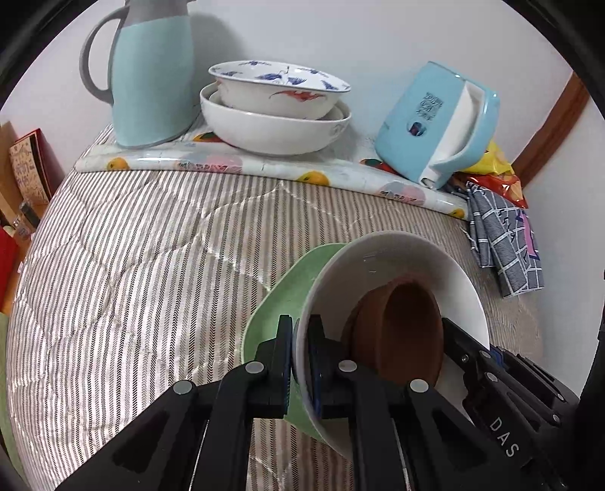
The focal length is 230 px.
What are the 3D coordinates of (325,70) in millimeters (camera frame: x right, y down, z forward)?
(44, -316, 284)

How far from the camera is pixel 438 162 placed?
259mm

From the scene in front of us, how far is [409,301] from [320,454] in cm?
13.6

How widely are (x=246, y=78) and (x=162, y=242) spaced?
264 millimetres

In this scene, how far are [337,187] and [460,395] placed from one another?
0.24 m

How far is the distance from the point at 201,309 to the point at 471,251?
377 mm

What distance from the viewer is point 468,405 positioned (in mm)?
82

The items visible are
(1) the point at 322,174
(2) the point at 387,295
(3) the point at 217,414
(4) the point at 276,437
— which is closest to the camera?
(3) the point at 217,414

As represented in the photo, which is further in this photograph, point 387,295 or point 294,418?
point 294,418

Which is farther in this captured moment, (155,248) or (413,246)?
(155,248)

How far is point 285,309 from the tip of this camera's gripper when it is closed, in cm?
2.4

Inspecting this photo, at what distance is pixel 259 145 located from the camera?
0.22 m

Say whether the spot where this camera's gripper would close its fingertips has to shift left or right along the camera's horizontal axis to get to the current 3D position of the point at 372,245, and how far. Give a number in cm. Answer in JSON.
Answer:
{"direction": "right", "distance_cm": 3.8}

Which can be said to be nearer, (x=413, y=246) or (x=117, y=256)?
(x=413, y=246)

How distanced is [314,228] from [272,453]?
209mm

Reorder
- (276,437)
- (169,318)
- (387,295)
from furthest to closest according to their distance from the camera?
(169,318) > (276,437) > (387,295)

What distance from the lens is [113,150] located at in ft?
0.70

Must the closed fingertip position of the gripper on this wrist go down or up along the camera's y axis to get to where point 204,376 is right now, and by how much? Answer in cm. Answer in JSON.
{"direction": "down", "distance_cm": 5.0}

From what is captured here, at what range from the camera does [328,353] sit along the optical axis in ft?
0.28

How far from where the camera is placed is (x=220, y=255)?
198mm

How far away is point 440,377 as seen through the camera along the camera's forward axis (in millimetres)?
121

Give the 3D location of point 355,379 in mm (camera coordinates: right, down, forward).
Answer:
(19, 39, 70)

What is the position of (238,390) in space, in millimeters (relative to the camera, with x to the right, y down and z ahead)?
(-19, 41, 65)

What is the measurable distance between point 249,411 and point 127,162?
0.947 ft

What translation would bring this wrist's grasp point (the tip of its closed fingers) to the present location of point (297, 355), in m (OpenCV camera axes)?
(0.000, -0.001, -0.051)

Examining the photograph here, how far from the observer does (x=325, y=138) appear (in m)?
0.23

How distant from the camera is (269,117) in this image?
181 mm
